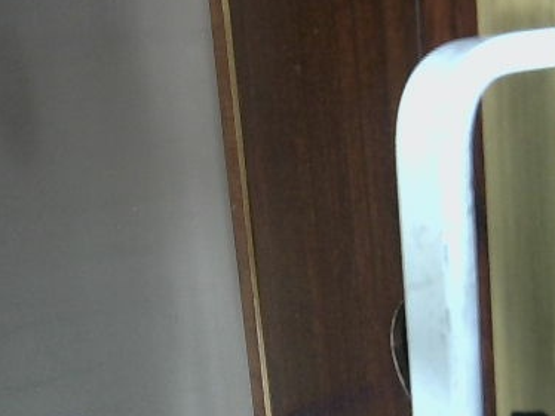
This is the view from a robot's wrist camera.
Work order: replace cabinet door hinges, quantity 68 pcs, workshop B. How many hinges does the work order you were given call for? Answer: The work order calls for 68 pcs.
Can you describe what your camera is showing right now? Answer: A close-up of a pale, bent bar with a rounded corner in front of dark brown wood, with a plain grey surface on the left and a yellowish area on the right.
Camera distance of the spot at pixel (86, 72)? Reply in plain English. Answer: The z-distance from the camera to the spot at pixel (86, 72) is 243 millimetres.
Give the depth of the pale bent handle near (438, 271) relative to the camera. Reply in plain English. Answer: The pale bent handle near (438, 271) is at a depth of 129 millimetres.
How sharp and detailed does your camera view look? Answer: The image is fairly soft and a little grainy, with not much fine detail.
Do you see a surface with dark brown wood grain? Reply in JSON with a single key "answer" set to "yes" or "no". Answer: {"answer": "yes"}
